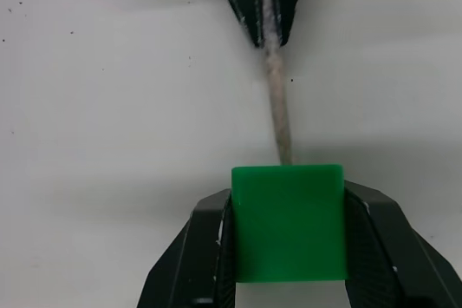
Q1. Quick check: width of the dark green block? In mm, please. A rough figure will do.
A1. roughly 26 mm

